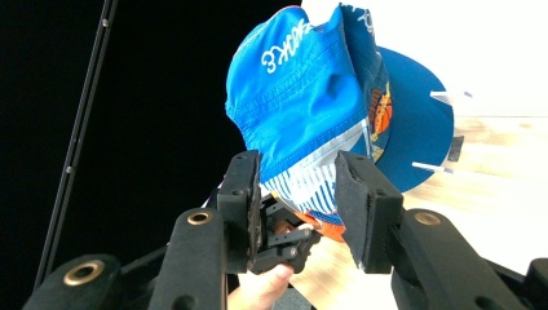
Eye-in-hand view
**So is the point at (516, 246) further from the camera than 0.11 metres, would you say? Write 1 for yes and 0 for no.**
1

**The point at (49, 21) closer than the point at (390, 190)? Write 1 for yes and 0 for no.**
0

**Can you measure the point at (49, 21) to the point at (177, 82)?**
around 0.416 metres

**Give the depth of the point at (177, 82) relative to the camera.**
around 1.075 metres

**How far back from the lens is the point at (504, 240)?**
around 0.236 metres

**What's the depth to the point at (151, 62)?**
around 1.027 metres

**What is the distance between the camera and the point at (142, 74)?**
around 1.020 metres

